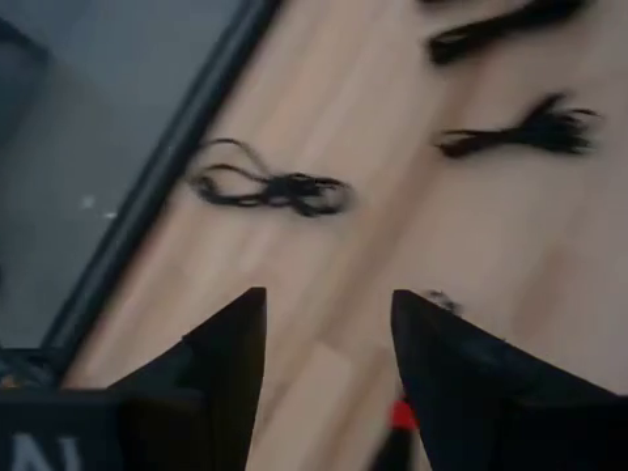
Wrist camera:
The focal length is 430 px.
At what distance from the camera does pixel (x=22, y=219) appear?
Roughly 197.7 centimeters.
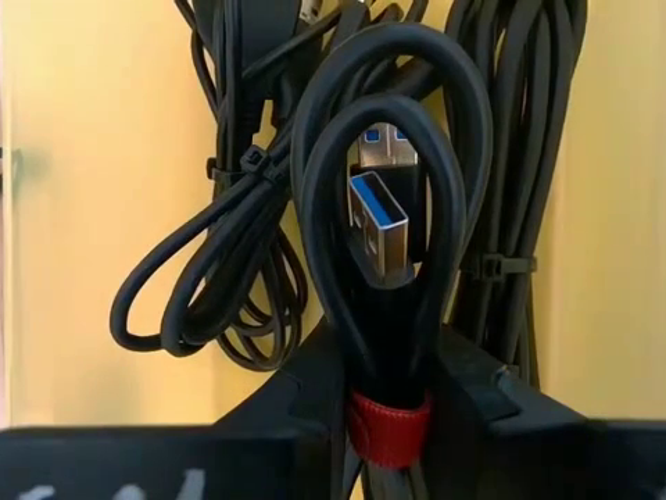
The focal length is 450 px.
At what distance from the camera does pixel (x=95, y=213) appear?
Roughly 17.8 centimeters.
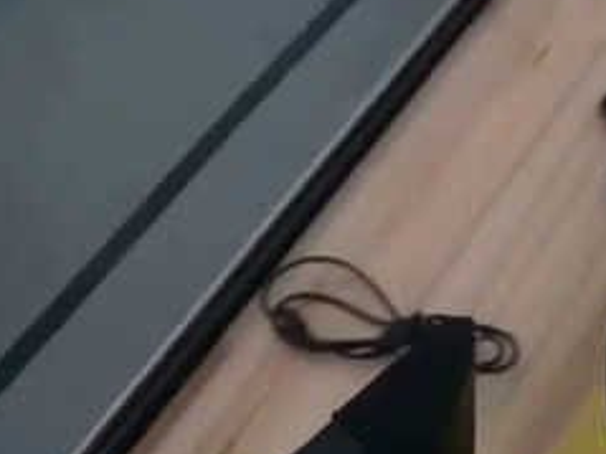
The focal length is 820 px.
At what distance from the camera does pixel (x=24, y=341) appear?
Roughly 192.5 centimeters.
